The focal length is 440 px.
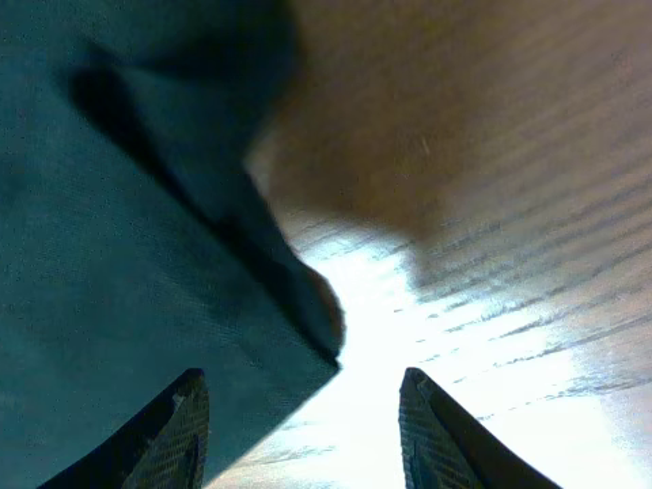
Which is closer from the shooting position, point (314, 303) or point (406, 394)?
point (406, 394)

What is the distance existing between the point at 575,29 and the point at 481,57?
0.018 metres

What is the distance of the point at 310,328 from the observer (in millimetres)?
125

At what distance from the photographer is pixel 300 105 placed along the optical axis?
4.11 inches

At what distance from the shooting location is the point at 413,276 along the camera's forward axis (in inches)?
4.52

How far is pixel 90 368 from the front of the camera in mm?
143

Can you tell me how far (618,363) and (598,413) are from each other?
16mm

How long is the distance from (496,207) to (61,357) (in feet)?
0.468

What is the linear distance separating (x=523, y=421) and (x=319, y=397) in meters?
0.057

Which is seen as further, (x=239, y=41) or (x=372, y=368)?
(x=372, y=368)

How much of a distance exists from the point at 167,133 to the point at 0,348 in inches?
4.09

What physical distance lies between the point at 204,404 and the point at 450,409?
5.0cm

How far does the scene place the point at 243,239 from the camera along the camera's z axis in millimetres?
119

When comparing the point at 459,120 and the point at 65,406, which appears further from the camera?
the point at 65,406

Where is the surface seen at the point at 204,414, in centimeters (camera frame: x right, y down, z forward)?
(-2.6, 3.6, 9.2)

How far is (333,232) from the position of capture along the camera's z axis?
4.50 inches

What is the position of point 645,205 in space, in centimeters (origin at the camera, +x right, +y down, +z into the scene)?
(7.1, -0.9, 10.0)

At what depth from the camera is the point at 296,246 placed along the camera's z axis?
117 millimetres

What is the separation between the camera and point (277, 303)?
0.124 metres

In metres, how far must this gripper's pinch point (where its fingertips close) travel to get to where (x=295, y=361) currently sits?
0.035

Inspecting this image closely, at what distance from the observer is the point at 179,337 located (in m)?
0.133

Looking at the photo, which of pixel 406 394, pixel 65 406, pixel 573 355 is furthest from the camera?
pixel 65 406

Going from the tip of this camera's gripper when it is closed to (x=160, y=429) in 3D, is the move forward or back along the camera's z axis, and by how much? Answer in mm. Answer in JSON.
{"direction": "back", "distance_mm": 30}

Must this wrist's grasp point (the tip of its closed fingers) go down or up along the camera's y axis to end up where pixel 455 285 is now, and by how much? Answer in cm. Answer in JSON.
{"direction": "up", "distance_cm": 2.4}

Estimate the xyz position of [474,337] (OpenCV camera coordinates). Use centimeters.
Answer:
(3.9, 2.4, 11.8)

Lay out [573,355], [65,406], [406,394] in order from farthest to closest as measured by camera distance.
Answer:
[65,406] → [573,355] → [406,394]

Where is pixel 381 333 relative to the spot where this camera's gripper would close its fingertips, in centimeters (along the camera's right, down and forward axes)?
(2.0, -1.0, 2.7)
